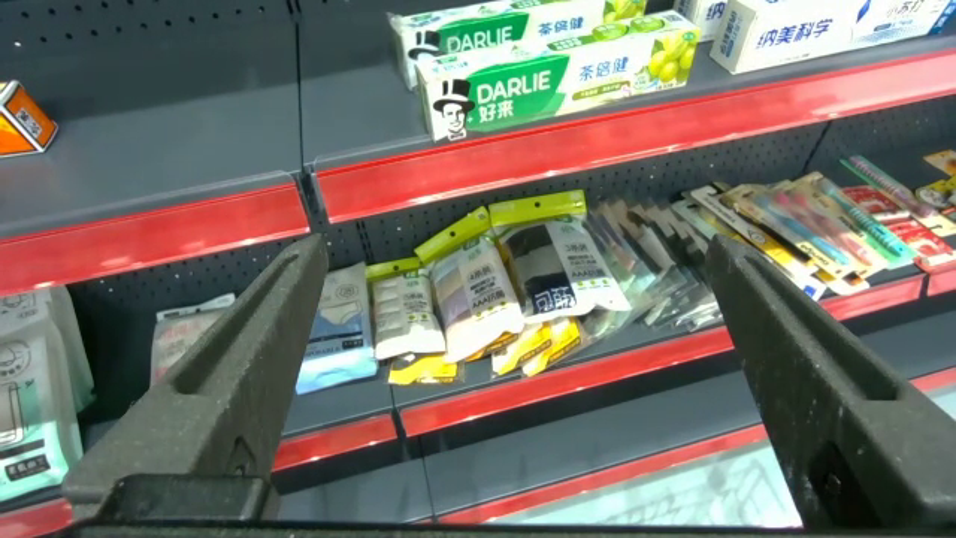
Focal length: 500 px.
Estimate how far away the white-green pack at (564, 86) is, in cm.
37.5
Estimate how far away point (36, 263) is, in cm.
35.9
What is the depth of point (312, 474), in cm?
98.9
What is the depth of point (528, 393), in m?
0.70
